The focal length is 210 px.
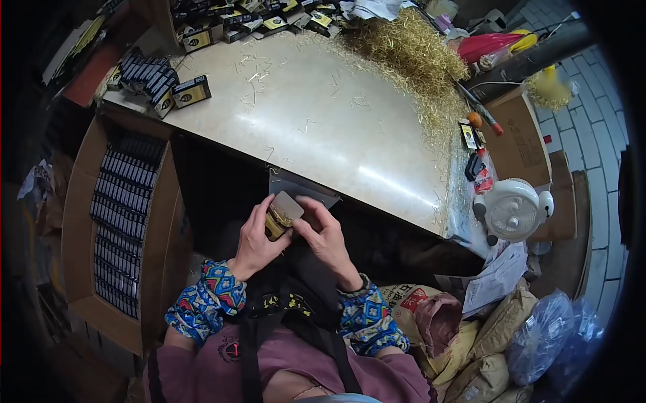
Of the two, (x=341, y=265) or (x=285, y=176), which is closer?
(x=341, y=265)

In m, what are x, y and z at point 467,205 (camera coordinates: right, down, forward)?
(0.464, 0.024, 0.524)

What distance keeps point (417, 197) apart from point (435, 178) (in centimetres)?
9.3

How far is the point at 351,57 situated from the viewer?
0.46 metres

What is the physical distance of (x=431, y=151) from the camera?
0.49 m

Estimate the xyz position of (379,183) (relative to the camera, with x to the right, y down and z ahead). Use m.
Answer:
(0.130, -0.030, 0.433)

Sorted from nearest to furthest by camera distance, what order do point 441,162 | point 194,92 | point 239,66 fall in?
1. point 194,92
2. point 239,66
3. point 441,162

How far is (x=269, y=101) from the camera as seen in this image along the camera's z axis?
0.38 metres

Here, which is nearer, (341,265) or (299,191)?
(341,265)

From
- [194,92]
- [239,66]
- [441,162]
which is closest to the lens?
[194,92]

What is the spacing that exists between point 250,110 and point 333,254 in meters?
0.31

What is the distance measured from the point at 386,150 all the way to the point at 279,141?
0.24m

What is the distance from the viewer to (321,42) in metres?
0.44

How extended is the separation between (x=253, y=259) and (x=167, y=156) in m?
0.30

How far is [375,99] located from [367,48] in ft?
0.58

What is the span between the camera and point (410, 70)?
49.2cm

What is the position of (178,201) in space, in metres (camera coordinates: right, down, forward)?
(-0.390, 0.011, 0.482)

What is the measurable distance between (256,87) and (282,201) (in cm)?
24.9

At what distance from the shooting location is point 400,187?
17.66 inches

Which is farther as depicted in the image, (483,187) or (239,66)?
(483,187)

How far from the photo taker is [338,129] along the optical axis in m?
0.42

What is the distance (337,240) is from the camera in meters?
0.33

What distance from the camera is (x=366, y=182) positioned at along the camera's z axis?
42.3 centimetres
